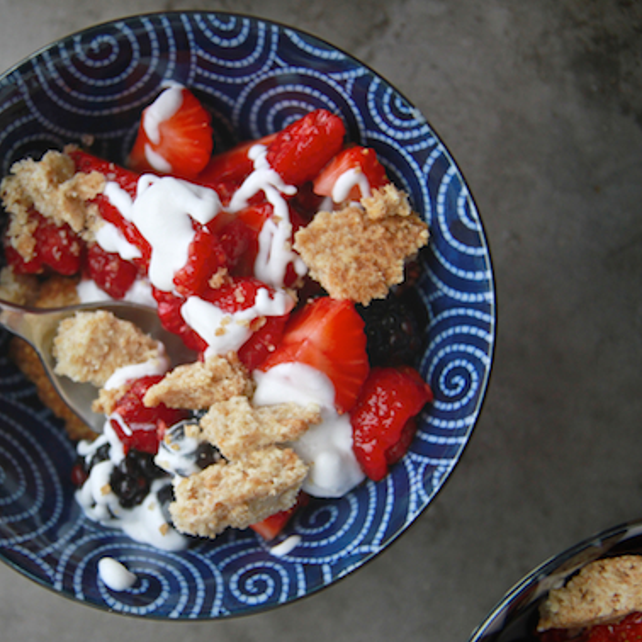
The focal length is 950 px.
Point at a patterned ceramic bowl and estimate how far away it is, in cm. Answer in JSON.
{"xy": [2, 405], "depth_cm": 25.9}
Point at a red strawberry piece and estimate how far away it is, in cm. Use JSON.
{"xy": [326, 347], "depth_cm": 22.9}
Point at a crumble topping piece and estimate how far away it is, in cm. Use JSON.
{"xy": [605, 593], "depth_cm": 24.4}
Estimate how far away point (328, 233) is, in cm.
23.4
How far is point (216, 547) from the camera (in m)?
0.248
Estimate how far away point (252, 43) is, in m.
0.238
